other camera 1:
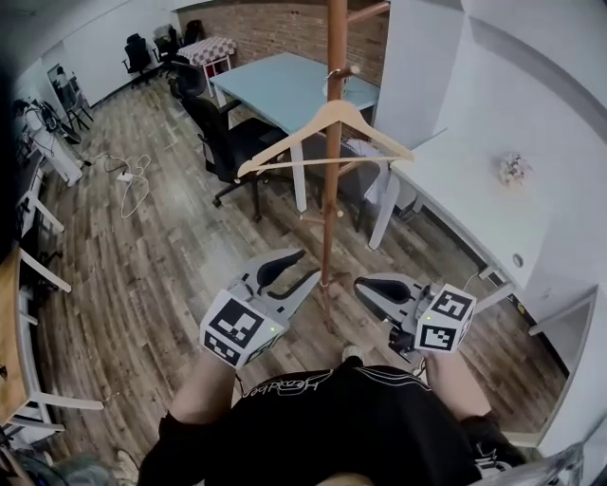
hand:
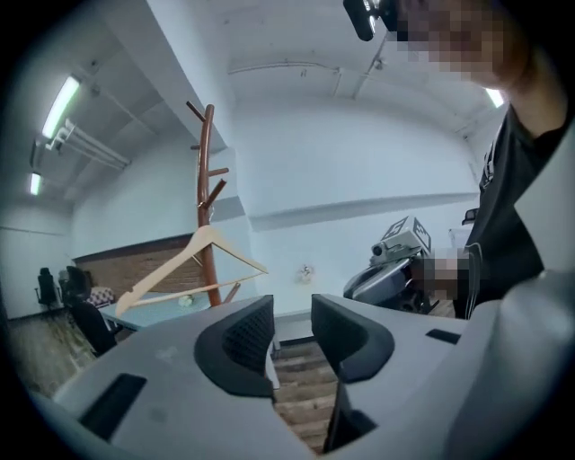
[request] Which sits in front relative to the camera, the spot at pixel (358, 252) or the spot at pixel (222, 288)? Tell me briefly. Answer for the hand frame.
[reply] Looks like the spot at pixel (222, 288).
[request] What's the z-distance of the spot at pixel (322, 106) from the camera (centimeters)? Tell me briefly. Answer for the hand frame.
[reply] About 136 centimetres.
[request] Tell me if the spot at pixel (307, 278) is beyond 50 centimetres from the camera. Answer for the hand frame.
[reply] Yes
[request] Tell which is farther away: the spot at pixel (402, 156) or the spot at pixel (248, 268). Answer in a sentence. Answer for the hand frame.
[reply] The farther one is the spot at pixel (402, 156).
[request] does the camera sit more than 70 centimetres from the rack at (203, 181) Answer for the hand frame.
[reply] No
